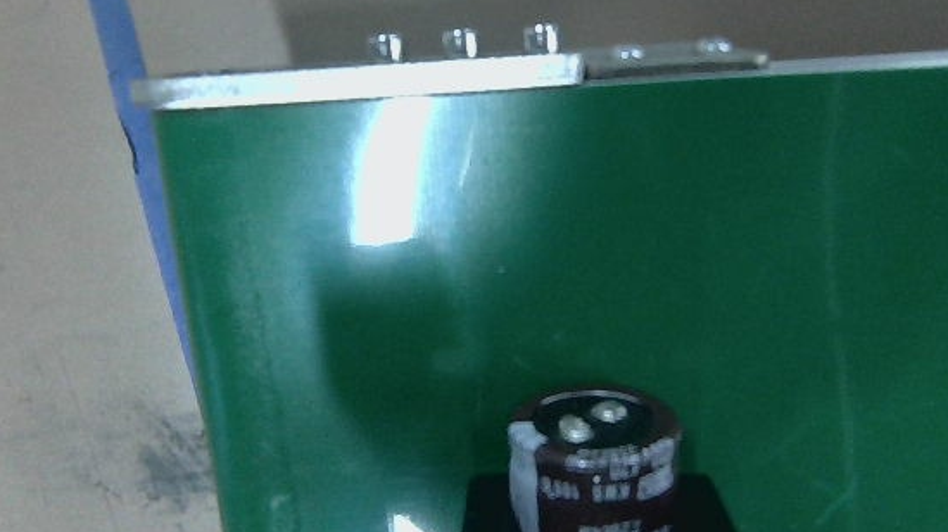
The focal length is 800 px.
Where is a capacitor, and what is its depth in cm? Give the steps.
Pixel: (603, 506)
Opposite edges: (515, 518), (674, 518)
Size in the image = 674 − 515 = 159 px
Physical size ≈ 2.8 cm
Distance from the camera = focal length × physical size ÷ size in the image = 800 × 2.8 ÷ 159 = 14.1 cm
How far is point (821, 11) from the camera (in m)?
0.206
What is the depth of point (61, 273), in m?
0.223
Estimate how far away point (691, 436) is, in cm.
15.9
